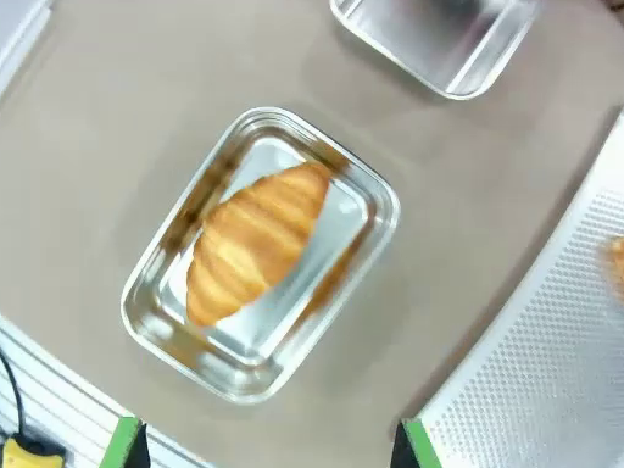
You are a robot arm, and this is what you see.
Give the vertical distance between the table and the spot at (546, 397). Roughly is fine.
0cm

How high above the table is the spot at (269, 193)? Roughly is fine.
3cm

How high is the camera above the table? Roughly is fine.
34cm

